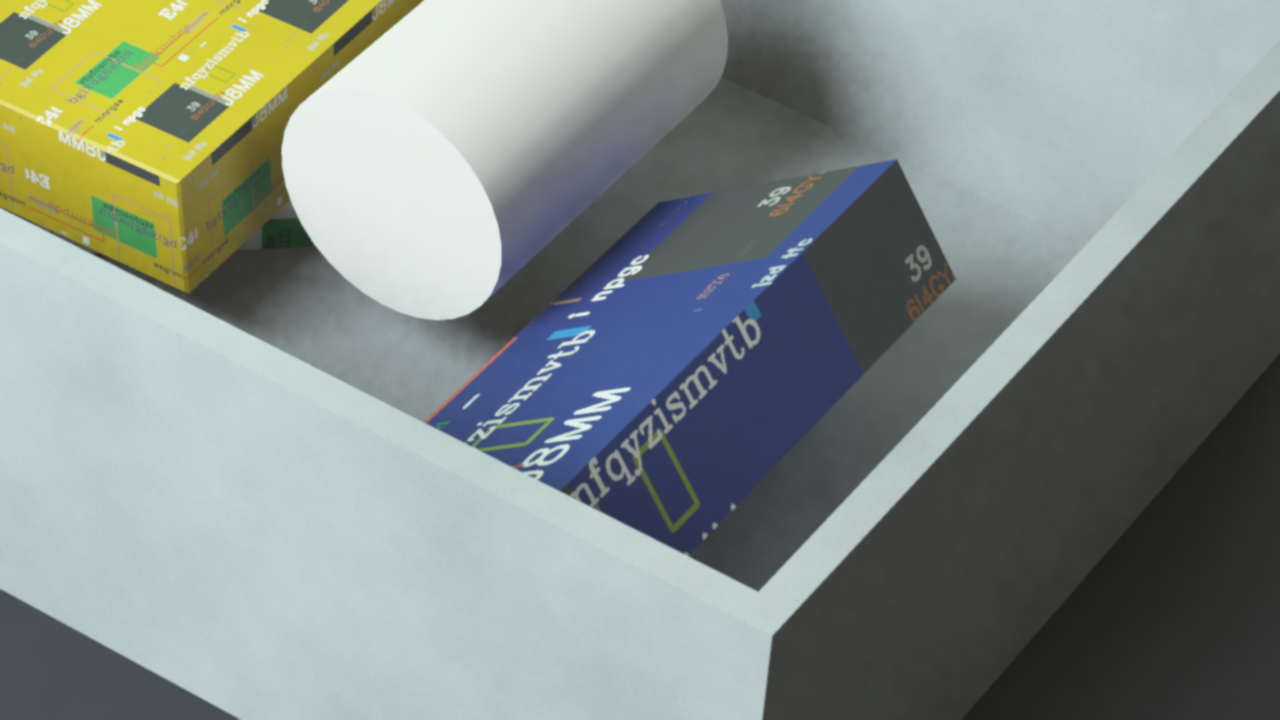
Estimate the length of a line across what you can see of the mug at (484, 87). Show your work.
True size ≈ 7.0 cm
Edge pixels: (413, 10), (590, 203)
Size in the image = √((590 - 413)² + (203 - 10)²) = 262 px
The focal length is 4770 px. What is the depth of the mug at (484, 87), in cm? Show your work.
Distance from the camera = focal length · true size / size in the image = 4770 · 7.0 / 262 = 127.4 cm
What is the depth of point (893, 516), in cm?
110.6
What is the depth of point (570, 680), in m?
1.118
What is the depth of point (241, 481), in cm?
114.8
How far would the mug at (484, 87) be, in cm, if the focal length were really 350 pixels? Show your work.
Distance from the camera = focal length · true size / size in the image = 350 · 7.0 / 262 = 9.4 cm
